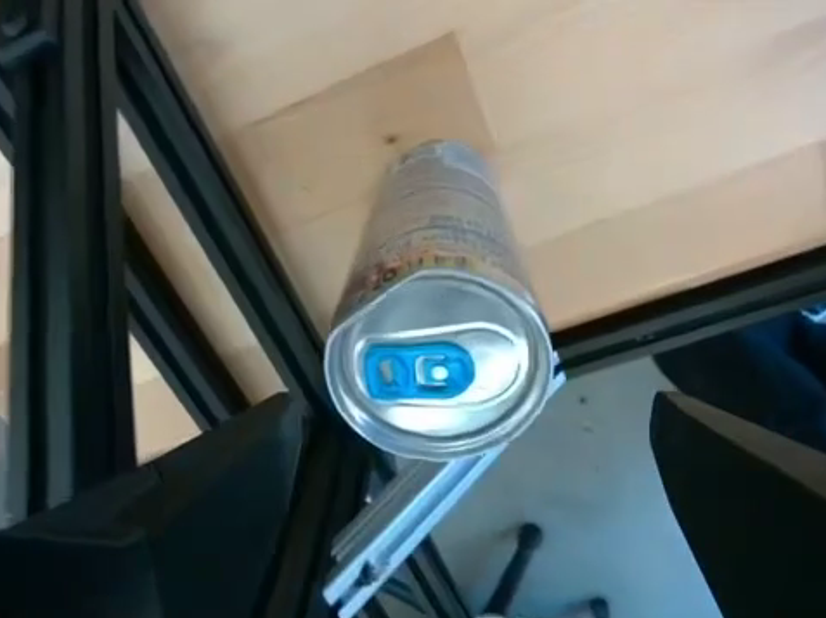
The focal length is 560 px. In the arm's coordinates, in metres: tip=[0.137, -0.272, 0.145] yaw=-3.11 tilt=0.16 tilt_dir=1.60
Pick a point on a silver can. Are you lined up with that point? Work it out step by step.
Silver can: at (432, 338)
Where the gripper would land: (466, 376)
Offset right in the picture: about -0.008 m
Offset up in the picture: about 0.008 m
Picture right, in the arm's axes = (cos(yaw), sin(yaw)) = (cos(-3.11), sin(-3.11)) = (-1.000, -0.032)
Picture up, in the arm's axes = (-sin(yaw), cos(yaw)) = (0.032, -1.000)
Move = offset right * picture right + offset up * picture up = -0.008 * (-1.000, -0.032) + 0.008 * (0.032, -1.000) = (0.008, -0.008) m
Goal = tip + move = (0.137, -0.272) + (0.008, -0.008) = (0.145, -0.280) m
Distance to move = sqrt(0.008^2 + (-0.008)^2) = 0.011 m
Lined up (within 0.02 m)? 0.011 < 0.02, so yes
